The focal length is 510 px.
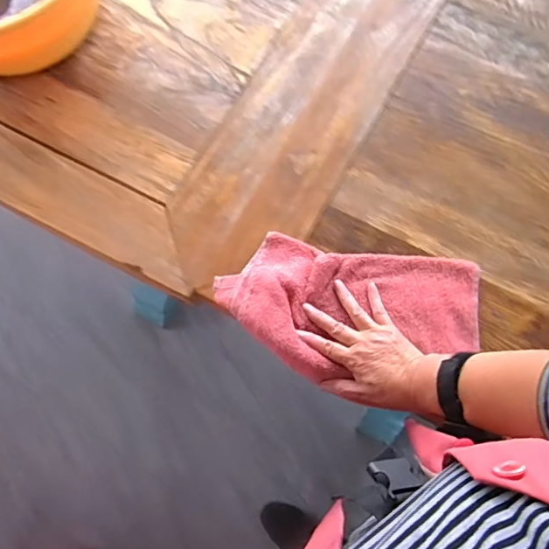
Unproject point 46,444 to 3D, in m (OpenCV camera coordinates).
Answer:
(-0.686, 0.518, 1.510)

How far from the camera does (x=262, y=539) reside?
1.399m

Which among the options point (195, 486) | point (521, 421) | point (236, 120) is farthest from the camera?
point (195, 486)

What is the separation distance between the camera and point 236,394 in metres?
1.545

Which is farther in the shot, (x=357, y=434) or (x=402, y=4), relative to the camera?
(x=357, y=434)

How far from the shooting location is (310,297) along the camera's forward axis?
27.53 inches

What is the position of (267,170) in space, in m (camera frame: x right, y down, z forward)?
(-0.010, -0.158, 0.816)

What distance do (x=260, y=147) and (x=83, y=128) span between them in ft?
0.942

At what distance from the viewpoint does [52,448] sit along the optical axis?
150.5cm

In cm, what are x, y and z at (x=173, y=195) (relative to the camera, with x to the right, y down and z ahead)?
(-15.5, -11.8, 80.6)

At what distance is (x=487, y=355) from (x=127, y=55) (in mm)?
759

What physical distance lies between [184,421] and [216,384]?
0.147 m

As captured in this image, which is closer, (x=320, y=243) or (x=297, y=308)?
(x=297, y=308)

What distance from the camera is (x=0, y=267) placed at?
1.727 m

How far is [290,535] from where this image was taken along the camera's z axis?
132.3cm

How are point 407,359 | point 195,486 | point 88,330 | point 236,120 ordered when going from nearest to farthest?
point 407,359
point 236,120
point 195,486
point 88,330

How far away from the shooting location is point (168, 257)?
2.512ft

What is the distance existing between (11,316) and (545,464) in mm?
1702

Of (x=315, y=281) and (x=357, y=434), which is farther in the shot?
(x=357, y=434)

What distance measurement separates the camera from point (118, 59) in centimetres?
90.5

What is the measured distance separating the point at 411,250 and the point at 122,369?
3.703ft

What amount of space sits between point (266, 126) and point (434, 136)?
27.2 cm

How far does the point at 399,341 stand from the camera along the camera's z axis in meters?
0.641
